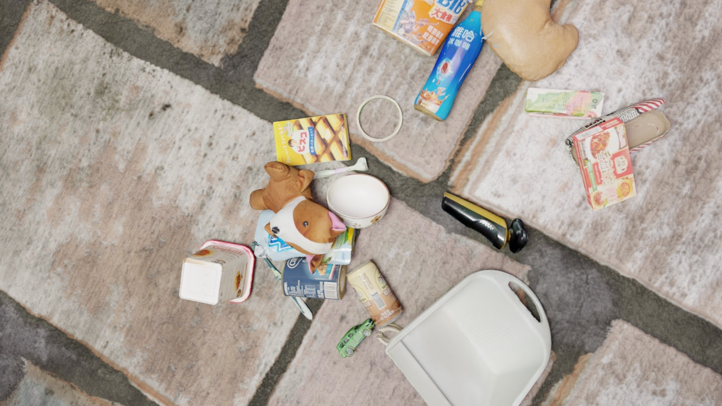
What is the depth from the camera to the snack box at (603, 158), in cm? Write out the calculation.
Opposite edges: (595, 126), (617, 203)
Actual size across the view ≈ 13.2 cm
Size in the image = √((617 − 595)² + (203 − 126)²) = 80 px
Focal length ≈ 520 px
Distance from the camera = focal length × actual size ÷ size in the image = 520 × 13.2 ÷ 80 = 85.8 cm
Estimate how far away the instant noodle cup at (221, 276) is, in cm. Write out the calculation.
Opposite edges: (181, 273), (253, 273)
Actual size across the view ≈ 13.7 cm
Size in the image = 253 − 181 = 72 px
Distance from the camera = focal length × actual size ÷ size in the image = 520 × 13.7 ÷ 72 = 98.9 cm
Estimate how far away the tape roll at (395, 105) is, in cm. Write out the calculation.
Opposite edges: (355, 118), (403, 118)
Actual size across the view ≈ 8.8 cm
Size in the image = 403 − 355 = 48 px
Distance from the camera = focal length × actual size ÷ size in the image = 520 × 8.8 ÷ 48 = 95.3 cm
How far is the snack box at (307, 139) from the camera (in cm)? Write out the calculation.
Opposite edges: (275, 144), (348, 136)
Actual size across the view ≈ 14.0 cm
Size in the image = √((348 − 275)² + (144 − 136)²) = 73 px
Distance from the camera = focal length × actual size ÷ size in the image = 520 × 14.0 ÷ 73 = 99.7 cm
